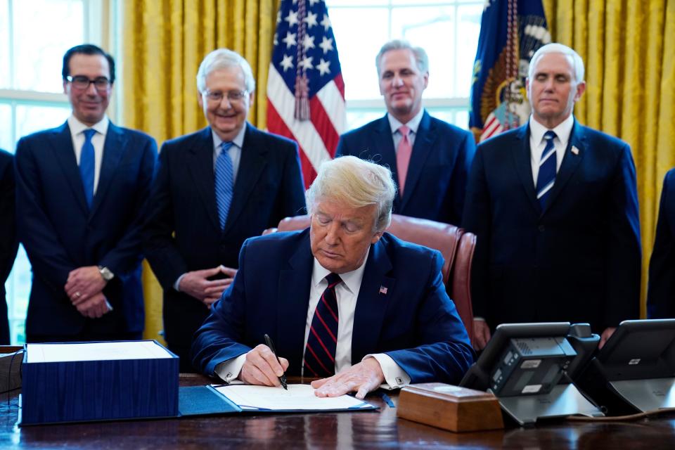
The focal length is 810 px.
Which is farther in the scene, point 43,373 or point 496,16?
point 496,16

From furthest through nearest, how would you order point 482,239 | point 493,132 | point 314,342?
point 493,132, point 482,239, point 314,342

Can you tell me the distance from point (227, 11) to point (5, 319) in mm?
2452

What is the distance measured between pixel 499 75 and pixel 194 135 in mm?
2057

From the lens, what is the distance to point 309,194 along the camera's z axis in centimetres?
265

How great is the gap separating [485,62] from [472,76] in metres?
0.12

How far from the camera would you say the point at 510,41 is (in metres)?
5.09

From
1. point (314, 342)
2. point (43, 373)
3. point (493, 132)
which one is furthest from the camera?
point (493, 132)

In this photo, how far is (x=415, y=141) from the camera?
13.3 ft

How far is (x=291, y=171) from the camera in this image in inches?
159

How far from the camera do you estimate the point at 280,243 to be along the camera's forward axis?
2.80 meters

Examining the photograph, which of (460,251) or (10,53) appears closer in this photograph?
(460,251)

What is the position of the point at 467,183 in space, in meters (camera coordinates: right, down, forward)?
(0.64, -0.20, 4.00)

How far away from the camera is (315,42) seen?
5.32 meters

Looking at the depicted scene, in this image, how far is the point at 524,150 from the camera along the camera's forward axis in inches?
151

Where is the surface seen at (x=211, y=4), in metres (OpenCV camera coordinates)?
(-0.83, -1.45, 5.36)

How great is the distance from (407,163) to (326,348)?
1.67m

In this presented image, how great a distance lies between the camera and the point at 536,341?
191 cm

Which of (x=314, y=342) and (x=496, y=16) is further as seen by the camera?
(x=496, y=16)

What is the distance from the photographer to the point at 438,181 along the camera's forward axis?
3979 mm

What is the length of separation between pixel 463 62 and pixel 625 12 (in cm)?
114

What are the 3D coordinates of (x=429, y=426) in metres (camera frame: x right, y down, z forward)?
(0.21, 0.47, 1.89)

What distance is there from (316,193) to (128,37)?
10.8ft
